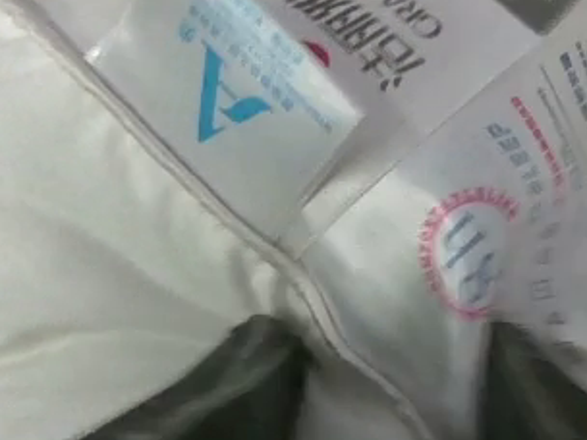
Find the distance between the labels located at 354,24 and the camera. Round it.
12cm
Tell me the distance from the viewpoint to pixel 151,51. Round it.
13cm
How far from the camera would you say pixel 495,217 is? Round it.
11cm
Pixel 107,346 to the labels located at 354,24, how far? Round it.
6cm
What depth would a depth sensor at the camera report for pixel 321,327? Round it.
12cm
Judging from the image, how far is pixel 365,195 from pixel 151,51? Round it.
4cm
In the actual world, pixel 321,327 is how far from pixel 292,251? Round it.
1cm
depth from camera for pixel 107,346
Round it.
13cm
